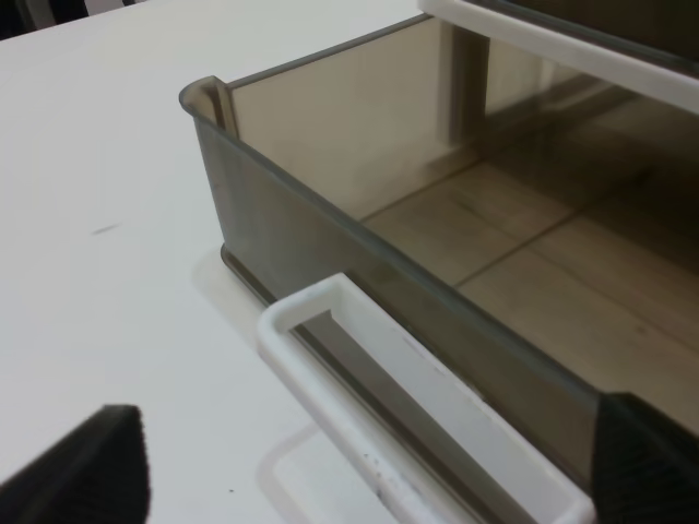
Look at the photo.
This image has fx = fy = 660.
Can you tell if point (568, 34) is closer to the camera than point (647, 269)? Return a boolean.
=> true
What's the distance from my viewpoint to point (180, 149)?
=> 41.2 cm
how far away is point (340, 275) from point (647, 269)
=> 16.5 cm
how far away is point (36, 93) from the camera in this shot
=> 48.5 cm
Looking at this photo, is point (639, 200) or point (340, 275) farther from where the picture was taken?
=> point (639, 200)
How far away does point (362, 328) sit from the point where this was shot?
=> 21.7 cm
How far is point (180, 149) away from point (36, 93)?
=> 15.1 cm
